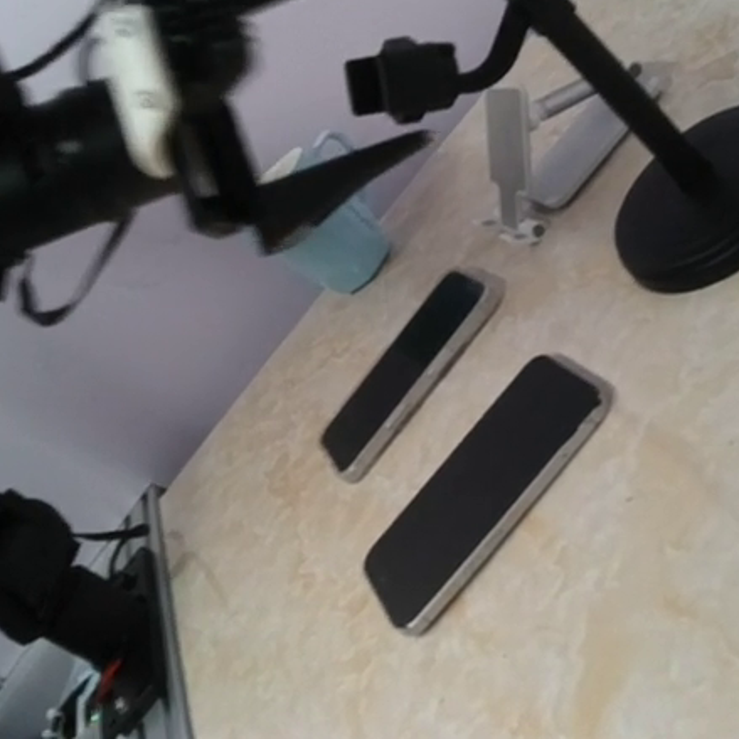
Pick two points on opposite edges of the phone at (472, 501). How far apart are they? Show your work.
Actual size ~ 14.9 cm
Edge pixels: (384, 607), (584, 369)
Size in the image = sqrt((584 - 384)**2 + (607 - 369)**2) = 311 px
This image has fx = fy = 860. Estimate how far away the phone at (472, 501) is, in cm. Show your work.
Depth = focal length * actual size / size in the image = 860 * 14.9 / 311 = 41.2 cm
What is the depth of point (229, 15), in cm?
24.7
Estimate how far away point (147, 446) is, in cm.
81.6
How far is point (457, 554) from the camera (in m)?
0.39
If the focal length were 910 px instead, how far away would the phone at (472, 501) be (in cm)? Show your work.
Depth = focal length * actual size / size in the image = 910 * 14.9 / 311 = 43.6 cm
